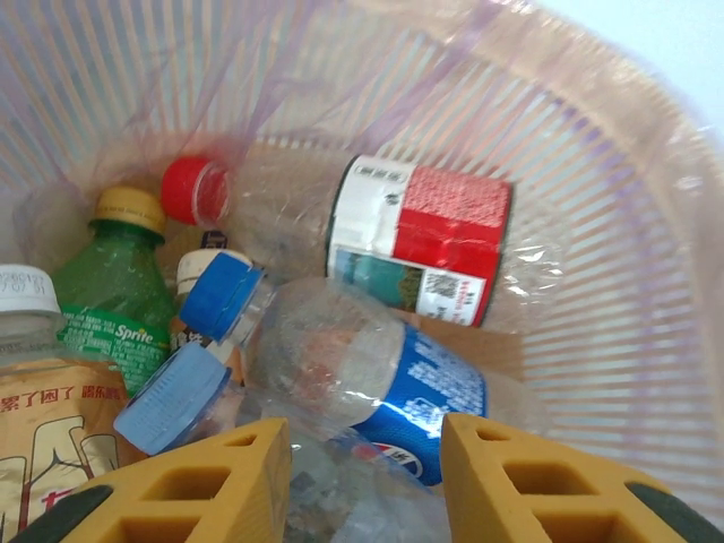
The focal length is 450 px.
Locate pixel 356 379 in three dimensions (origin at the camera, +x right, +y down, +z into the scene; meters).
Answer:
(0.000, 0.037, 0.152)

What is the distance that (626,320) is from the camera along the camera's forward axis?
0.554 ft

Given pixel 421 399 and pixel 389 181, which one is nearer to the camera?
pixel 421 399

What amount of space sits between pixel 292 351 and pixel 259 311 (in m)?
0.018

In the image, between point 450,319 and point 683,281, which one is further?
point 450,319

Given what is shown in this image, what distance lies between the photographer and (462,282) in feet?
0.572

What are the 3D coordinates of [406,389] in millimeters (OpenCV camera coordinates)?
(17, 40, 152)

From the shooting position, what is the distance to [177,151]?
20.7 cm

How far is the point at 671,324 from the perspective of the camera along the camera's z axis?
15.4 centimetres

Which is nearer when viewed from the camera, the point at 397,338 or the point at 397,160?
the point at 397,338

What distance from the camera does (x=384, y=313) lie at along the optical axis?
170mm

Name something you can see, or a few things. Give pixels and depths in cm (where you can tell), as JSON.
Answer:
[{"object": "green bottle", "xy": [96, 306], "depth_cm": 17.2}, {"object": "clear blue-label bottle", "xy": [424, 396]}, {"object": "red-label bottle", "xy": [419, 243], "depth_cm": 17.4}]

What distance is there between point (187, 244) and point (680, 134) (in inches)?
8.21

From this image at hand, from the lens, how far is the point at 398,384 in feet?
0.500

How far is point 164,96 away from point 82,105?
0.030 metres

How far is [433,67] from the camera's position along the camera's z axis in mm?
160

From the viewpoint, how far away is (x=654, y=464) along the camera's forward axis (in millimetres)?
149

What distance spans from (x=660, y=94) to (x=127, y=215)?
21.4 cm
